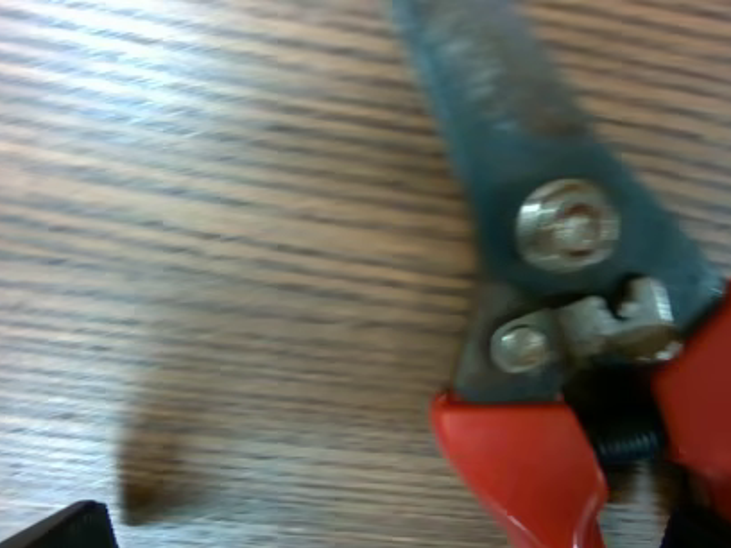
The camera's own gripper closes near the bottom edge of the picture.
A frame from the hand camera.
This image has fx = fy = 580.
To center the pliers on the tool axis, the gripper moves 36 mm to the right and 26 mm up.
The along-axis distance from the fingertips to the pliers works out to 9 mm.
